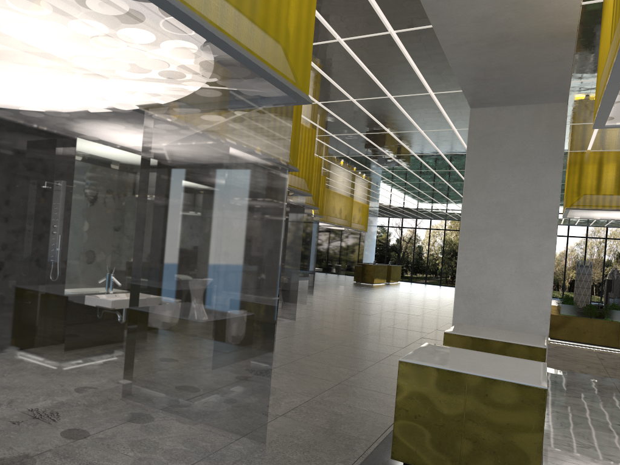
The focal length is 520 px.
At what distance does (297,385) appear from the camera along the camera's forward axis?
8606mm

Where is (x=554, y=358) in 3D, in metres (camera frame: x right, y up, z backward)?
(6.00, -3.21, -15.01)

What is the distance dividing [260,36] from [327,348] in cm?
869

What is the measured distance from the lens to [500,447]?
545 centimetres

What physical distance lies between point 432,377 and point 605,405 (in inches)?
240

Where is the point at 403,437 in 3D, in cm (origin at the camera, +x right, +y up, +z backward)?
(93, -214, -575)

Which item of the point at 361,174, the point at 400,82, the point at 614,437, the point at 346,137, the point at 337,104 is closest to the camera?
the point at 614,437

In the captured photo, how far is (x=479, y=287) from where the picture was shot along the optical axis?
37.5ft

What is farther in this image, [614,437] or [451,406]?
[614,437]

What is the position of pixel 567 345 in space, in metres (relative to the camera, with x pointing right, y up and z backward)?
(7.54, -3.43, -17.97)

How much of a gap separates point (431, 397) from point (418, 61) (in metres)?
6.92

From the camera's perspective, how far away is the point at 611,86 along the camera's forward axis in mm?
6150

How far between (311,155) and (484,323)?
726 cm

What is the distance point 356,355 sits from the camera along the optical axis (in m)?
11.8

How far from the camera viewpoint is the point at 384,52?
33.0 feet

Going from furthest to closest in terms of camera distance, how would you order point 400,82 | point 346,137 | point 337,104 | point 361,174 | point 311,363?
point 361,174, point 346,137, point 337,104, point 400,82, point 311,363

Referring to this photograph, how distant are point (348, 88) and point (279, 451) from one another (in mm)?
8699

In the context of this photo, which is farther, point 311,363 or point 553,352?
point 553,352

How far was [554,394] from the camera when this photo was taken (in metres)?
10.6

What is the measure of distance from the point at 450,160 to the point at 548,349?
24.2 feet

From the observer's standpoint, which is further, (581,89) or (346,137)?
(346,137)

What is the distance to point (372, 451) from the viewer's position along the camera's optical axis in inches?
243

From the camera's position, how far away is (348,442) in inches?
249
